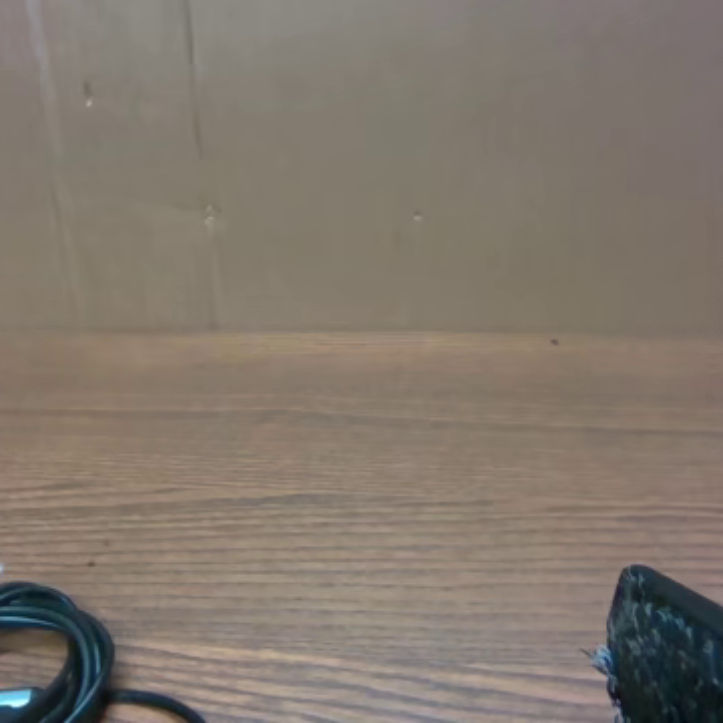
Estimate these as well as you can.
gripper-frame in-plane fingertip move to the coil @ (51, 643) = Left 12 centimetres; down 19 centimetres.
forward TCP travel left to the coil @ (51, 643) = 16 centimetres.
